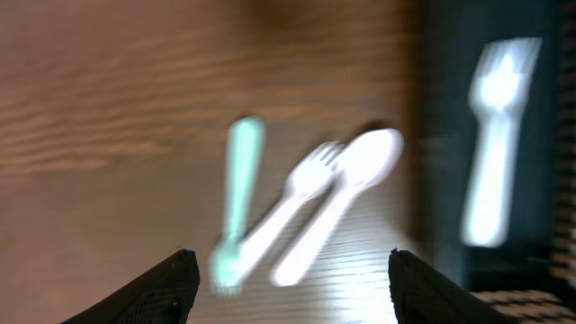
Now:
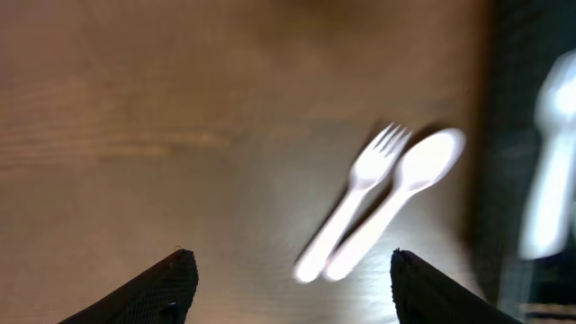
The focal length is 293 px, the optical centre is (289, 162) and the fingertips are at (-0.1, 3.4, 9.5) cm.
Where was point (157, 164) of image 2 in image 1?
[96, 177]
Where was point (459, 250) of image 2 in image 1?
[409, 245]
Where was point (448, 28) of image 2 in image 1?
[377, 28]
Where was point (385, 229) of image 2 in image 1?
[334, 229]
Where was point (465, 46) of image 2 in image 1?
[394, 44]
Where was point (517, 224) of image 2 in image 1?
[458, 216]
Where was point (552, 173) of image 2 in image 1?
[489, 159]
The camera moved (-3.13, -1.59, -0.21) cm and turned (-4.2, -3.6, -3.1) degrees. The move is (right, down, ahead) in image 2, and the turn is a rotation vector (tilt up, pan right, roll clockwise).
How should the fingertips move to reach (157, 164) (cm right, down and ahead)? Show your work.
Match in image 1: (96, 177)
Lens distortion: small
Without the rotation = (96, 177) rotated by (4.2, 3.6, 3.1) degrees = (121, 146)
Shift in x = 121 - 157 = -36 px
Pixels from centre = 121 - 289 = -168 px
Depth = (focal length * move right - pixels from centre * move ahead) / shift = (293 * (-3.13) - (-168) * (-0.21)) / (-36) = (-917.09 - 35.28) / (-36) = -952.37 / (-36) = 26.5 cm
Right of the camera = (x - centre x) * depth / focal length = (157 - 289) * 26.5 / 293 = -11.9 cm
Down from the camera = (y - centre y) * depth / focal length = (164 - 162) * 26.5 / 293 = 0.2 cm
From the fingertips = (right, down, depth) - fingertips = (-11.9, 0.2, 26.5) - (-0.1, 3.4, 9.5) = (-11.8, -3.2, 17.0) cm
Between the fingers? no
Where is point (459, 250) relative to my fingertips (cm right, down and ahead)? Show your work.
Match in image 1: (409, 245)
Lens distortion: small
Without the rotation = (409, 245) rotated by (4.2, 3.6, 3.1) degrees = (424, 231)
Shift in x = 424 - 459 = -35 px
Pixels from centre = 424 - 289 = 135 px
Depth = (focal length * move right - pixels from centre * move ahead) / shift = (293 * (-3.13) - 135 * (-0.21)) / (-35) = (-917.09 - (-28.35)) / (-35) = -888.74 / (-35) = 25.4 cm
Right of the camera ≈ 14.9 cm
Down from the camera ≈ 7.7 cm
From the fingertips = (right, down, depth) - fingertips = (14.9, 7.7, 25.4) - (-0.1, 3.4, 9.5) = (15.0, 4.3, 15.9) cm
Between the fingers? no
